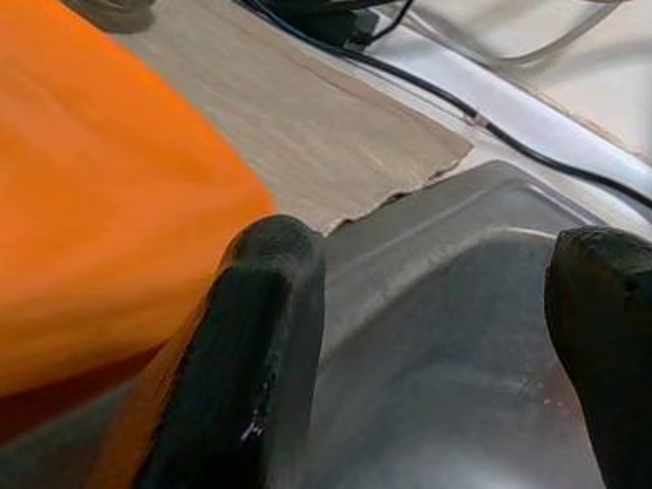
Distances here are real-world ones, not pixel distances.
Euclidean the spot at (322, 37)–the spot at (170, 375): 42.5 centimeters.
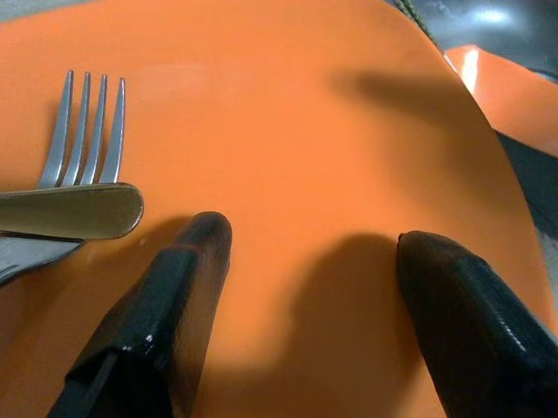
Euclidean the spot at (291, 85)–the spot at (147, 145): 6.4 centimeters.
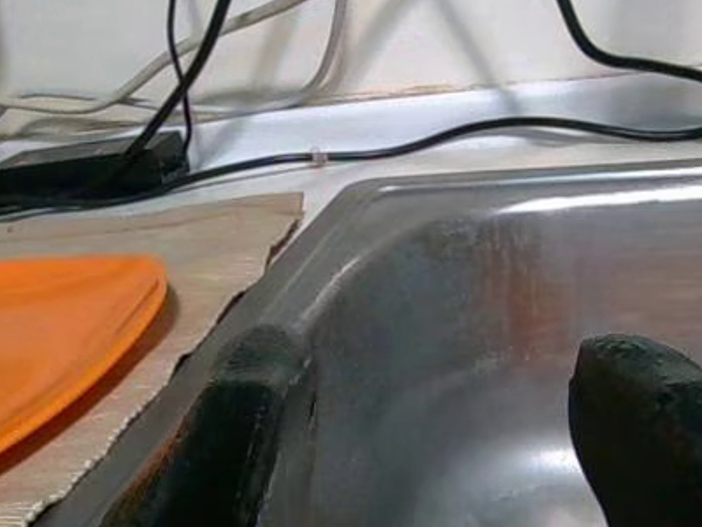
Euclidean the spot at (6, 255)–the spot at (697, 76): 39.7 centimeters.
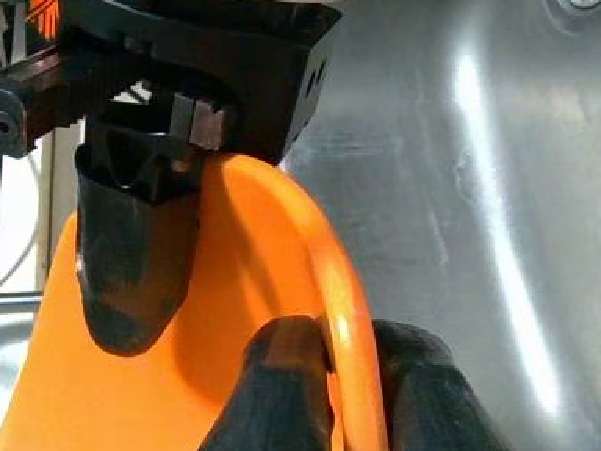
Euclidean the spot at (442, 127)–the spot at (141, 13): 46.0 centimeters.
